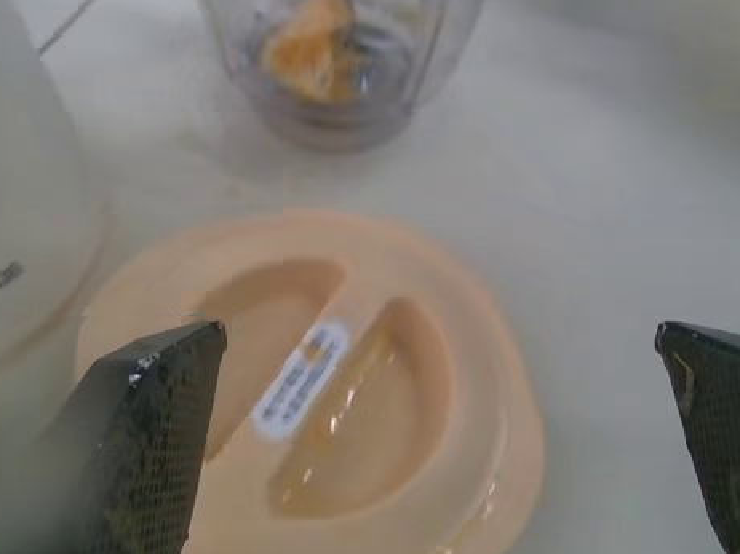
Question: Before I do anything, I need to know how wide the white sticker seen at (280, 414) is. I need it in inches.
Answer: 0.5 in

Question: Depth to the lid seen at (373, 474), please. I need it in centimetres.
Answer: 16.5 cm

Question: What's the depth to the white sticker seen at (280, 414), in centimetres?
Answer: 15.8 cm

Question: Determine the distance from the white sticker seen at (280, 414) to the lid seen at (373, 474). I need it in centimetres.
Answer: 3.0 cm

